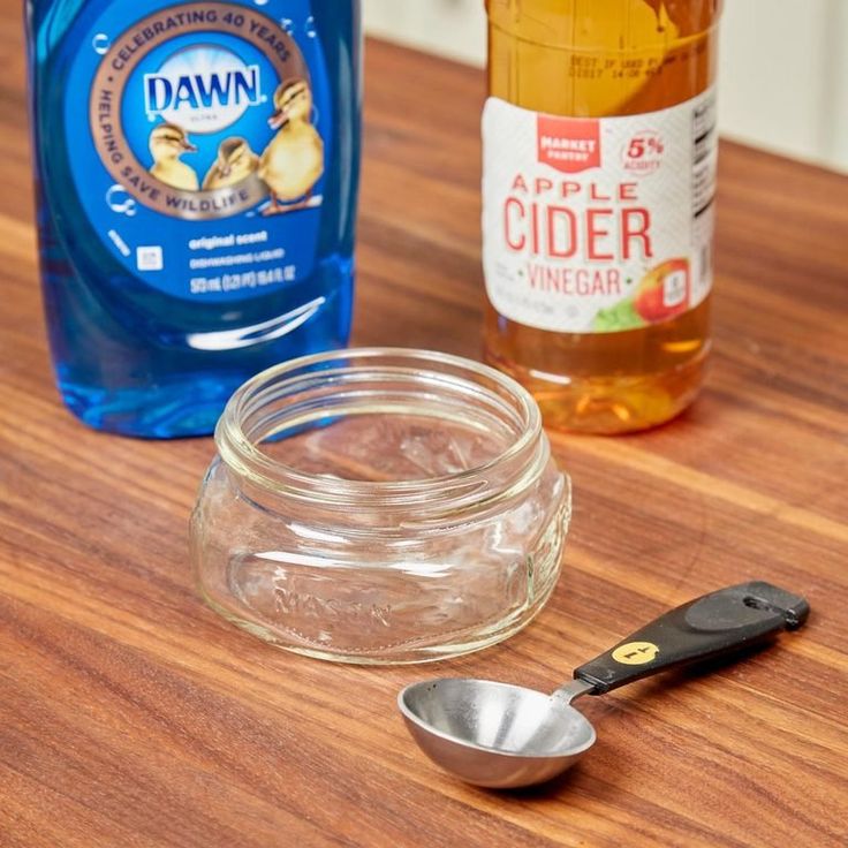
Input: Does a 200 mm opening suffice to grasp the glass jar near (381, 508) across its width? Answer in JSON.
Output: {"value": true}
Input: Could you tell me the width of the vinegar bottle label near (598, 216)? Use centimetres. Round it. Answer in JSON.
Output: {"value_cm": 7}
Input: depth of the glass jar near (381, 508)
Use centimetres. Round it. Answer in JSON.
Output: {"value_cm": 71}
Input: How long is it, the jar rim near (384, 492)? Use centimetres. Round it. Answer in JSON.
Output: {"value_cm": 9}
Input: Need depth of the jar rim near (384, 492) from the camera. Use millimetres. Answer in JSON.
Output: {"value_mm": 706}
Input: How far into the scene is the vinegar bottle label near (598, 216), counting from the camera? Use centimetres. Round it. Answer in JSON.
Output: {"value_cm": 78}
